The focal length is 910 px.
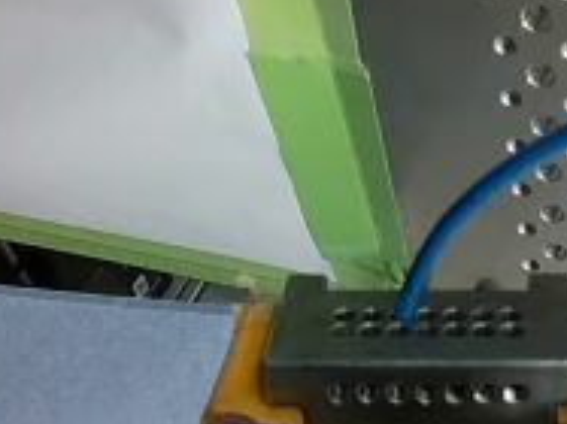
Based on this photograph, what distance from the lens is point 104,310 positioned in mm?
468

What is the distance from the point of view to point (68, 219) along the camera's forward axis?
0.47 m

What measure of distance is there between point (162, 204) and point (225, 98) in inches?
3.74

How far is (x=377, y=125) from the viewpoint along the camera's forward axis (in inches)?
12.32

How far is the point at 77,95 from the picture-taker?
1.264 feet

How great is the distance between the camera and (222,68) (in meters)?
0.33

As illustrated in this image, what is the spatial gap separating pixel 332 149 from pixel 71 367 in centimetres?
23.5

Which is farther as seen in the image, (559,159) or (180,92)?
(180,92)

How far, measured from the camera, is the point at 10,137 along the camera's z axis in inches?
17.18

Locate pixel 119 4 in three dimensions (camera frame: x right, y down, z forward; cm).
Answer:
(-5.6, -7.2, 33.0)

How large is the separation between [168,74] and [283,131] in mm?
47

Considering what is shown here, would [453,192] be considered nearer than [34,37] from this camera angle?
Yes

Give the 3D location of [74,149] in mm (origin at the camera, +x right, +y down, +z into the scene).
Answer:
(-90, -27, 417)

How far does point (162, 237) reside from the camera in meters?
0.44

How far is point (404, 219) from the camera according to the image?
0.34 metres

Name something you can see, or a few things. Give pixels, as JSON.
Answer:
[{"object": "perforated metal block", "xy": [429, 352]}]

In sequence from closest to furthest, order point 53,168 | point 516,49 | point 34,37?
point 516,49 → point 34,37 → point 53,168

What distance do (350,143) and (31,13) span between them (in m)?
0.13
